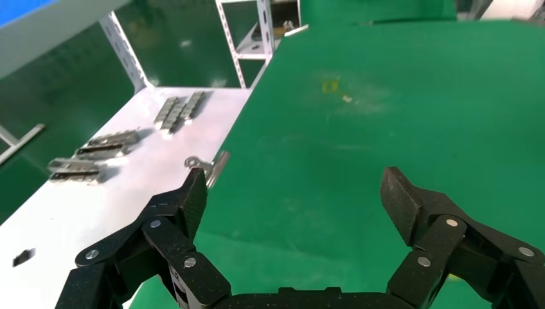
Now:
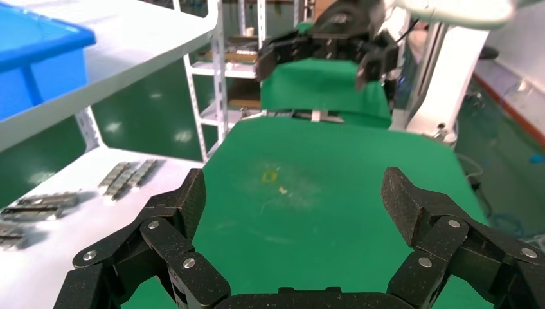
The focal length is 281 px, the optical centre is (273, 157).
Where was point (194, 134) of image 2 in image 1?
[232, 71]
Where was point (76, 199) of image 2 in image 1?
[137, 136]
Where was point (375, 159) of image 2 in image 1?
[452, 54]
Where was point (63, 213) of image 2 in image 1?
[128, 149]
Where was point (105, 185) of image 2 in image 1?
[159, 120]
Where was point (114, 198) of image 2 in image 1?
[171, 132]
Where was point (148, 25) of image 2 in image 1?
out of view
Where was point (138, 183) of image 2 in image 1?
[190, 116]
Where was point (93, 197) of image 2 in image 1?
[151, 133]
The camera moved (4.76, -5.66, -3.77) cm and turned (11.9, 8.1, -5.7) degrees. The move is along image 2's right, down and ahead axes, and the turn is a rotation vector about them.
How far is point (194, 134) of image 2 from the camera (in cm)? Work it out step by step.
Same point in image 1: (232, 71)
Lens distortion: small
Corrected for the turn = (232, 71) rotated by (-11.9, -8.1, 5.7) degrees = (199, 125)
Shift in y = 125 − 134 = -9 px, too small to triangulate
Depth ≈ 244.7 cm
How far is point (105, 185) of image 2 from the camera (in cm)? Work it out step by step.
Same point in image 1: (159, 120)
Lens distortion: small
Corrected for the turn = (159, 120) rotated by (-11.9, -8.1, 5.7) degrees = (113, 164)
Shift in y = 164 − 185 = -21 px
Pixels from centre = 164 − 157 = 7 px
Depth = (focal length × move down − pixels from centre × move ahead) ÷ shift = (281 × (-5.66) − 7 × (-3.77)) ÷ (-21) = (-1590.46 − (-26.39)) ÷ (-21) = -1564.07 ÷ (-21) = 74.5 cm
